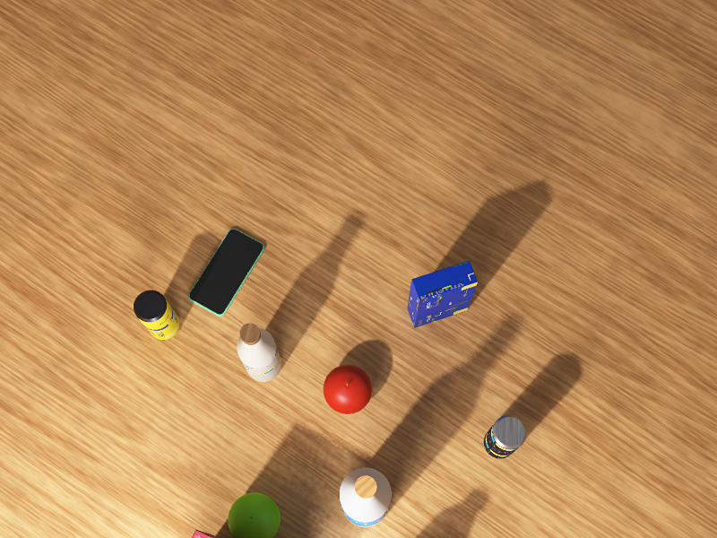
A string stretched from the spot at pixel column 41, row 19 to the box at column 441, row 293 would measure 95cm.
The distance between the lens and the spot at pixel column 40, row 114 is 191cm.
In camera coordinates, the can at column 505, row 437 has a depth of 160cm.
Along the camera's viewing axis, the box at column 441, row 293 is 162cm out.
Measured from the camera, the phone at column 226, row 272 is 181cm away.
From the lens, the spot at pixel column 364, row 402 is about 170cm away.
Measured from the camera, the farther of the spot at pixel column 429, row 533 and the spot at pixel column 430, row 8 is the spot at pixel column 430, row 8.
